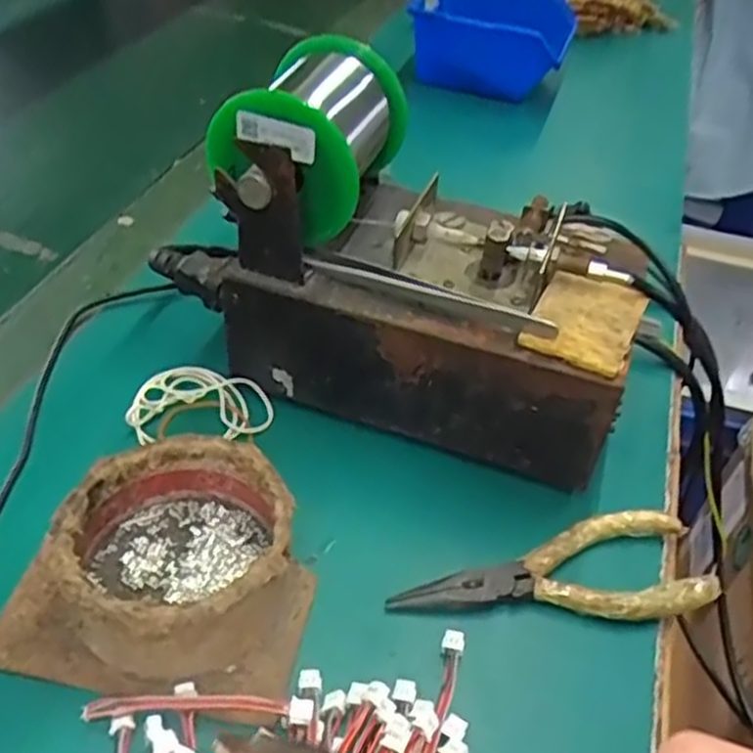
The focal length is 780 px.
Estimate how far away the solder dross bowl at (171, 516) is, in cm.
29.5
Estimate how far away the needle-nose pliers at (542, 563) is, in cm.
32.2
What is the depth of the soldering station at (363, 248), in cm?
37.1
